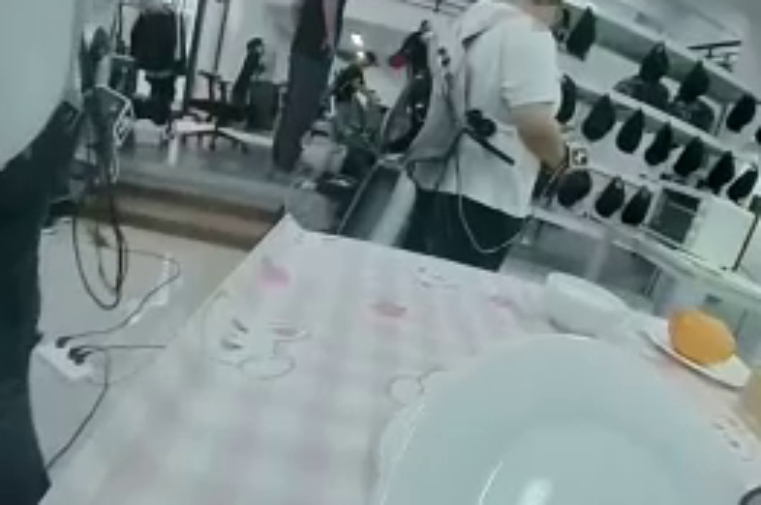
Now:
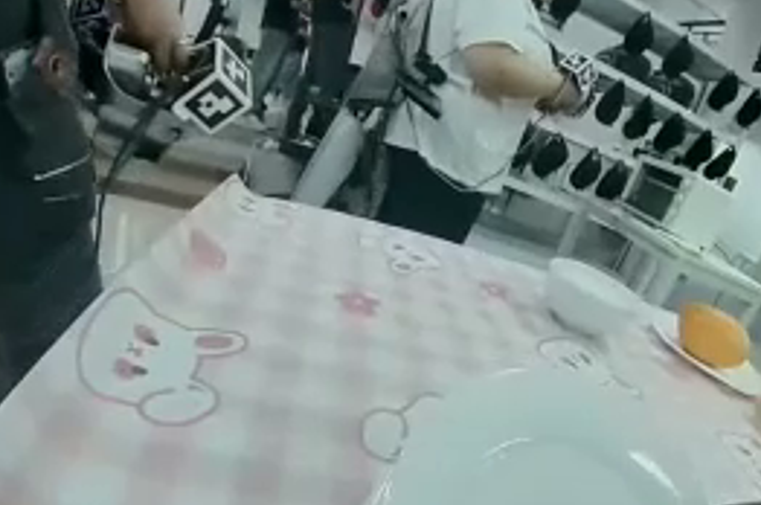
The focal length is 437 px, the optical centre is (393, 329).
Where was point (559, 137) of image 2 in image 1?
[583, 167]
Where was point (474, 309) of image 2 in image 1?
[484, 320]
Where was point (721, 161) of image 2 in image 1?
[744, 181]
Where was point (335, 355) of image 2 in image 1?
[371, 344]
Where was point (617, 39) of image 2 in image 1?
[634, 68]
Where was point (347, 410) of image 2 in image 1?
[379, 378]
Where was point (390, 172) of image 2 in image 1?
[420, 207]
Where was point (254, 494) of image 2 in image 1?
[316, 420]
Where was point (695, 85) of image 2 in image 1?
[714, 108]
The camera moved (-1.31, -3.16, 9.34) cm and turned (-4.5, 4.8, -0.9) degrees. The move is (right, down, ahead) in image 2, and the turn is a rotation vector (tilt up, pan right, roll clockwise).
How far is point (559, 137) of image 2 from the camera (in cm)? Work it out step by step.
Same point in image 1: (583, 167)
Lens distortion: too large to triangulate
Estimated depth ≈ 232.8 cm
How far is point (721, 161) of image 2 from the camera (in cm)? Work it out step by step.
Same point in image 1: (744, 181)
Lens distortion: too large to triangulate
Estimated depth ≈ 242.2 cm
